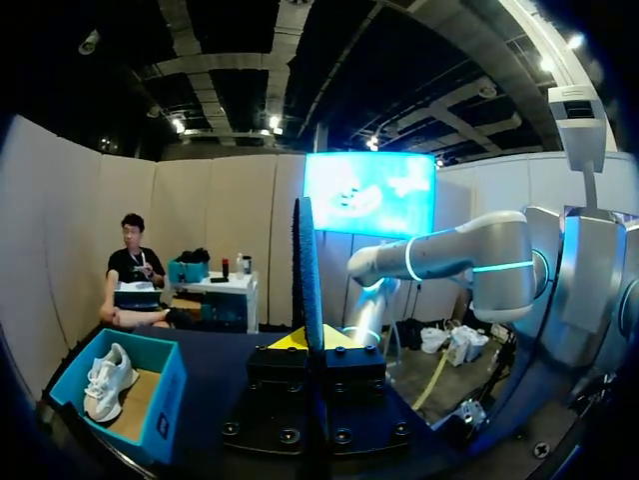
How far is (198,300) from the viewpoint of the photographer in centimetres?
156.2

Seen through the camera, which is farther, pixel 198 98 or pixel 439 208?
pixel 198 98

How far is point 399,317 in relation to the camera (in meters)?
2.329

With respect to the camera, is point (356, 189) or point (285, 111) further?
point (285, 111)

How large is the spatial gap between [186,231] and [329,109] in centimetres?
455.2

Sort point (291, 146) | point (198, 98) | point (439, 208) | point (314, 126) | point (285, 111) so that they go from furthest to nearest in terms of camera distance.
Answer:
1. point (291, 146)
2. point (314, 126)
3. point (285, 111)
4. point (198, 98)
5. point (439, 208)

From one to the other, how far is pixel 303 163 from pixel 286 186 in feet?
0.940

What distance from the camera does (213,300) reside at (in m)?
1.613

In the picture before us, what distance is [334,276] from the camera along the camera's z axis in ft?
6.985

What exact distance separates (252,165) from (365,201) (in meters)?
1.238

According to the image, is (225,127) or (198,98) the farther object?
(225,127)

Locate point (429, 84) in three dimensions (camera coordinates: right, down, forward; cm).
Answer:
(230.1, -328.2, 293.2)

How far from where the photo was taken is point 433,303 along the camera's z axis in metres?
2.331

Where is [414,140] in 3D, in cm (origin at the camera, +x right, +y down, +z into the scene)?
(282.6, -302.7, 513.9)

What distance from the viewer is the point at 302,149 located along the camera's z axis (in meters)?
5.987

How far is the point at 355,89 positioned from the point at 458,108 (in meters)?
2.450

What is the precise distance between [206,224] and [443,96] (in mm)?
4991

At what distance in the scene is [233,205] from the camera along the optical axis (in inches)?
79.21

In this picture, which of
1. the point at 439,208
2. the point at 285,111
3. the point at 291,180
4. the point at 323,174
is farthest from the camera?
the point at 285,111

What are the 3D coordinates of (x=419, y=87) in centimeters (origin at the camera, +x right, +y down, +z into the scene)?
(214.8, -330.0, 313.2)

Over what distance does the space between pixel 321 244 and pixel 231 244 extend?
924mm

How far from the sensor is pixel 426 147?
5.158m

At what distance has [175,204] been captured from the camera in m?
1.946
